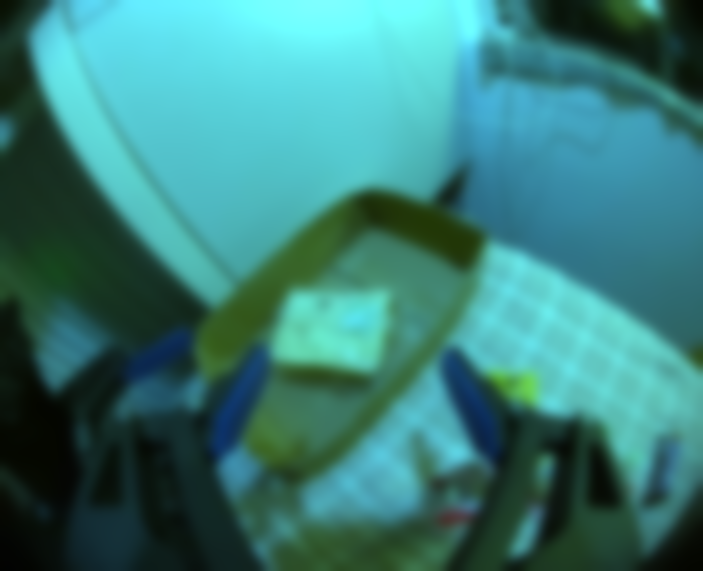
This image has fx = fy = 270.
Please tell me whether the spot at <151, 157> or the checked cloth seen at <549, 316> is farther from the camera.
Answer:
checked cloth seen at <549, 316>
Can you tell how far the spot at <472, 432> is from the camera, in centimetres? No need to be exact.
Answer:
7
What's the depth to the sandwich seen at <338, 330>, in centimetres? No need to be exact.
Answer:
23
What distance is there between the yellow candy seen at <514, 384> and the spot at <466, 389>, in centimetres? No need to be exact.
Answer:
14
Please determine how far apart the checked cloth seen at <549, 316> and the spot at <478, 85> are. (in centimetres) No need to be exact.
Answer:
54
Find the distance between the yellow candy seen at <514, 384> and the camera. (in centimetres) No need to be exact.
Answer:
18
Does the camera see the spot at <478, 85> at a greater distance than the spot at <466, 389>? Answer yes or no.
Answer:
yes
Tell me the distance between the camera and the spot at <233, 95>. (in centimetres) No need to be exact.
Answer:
20
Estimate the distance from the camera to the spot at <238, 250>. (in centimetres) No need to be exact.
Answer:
29
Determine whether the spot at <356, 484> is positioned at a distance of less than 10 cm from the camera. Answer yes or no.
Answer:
no
